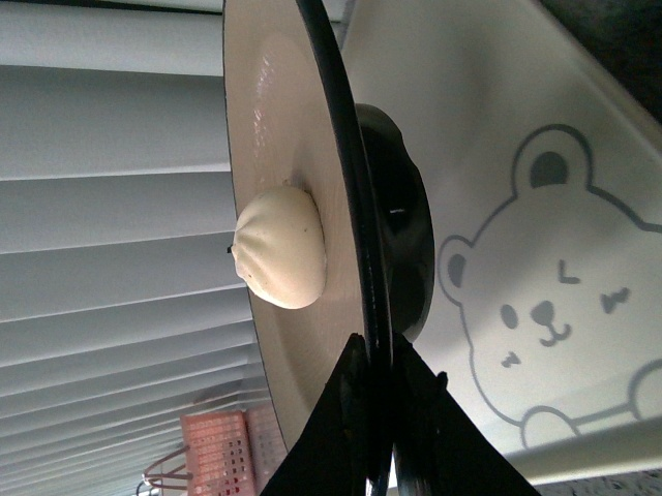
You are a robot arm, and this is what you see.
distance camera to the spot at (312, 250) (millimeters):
166
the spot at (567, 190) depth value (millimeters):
135
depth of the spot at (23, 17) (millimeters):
249
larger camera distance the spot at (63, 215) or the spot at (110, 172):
spot at (63, 215)
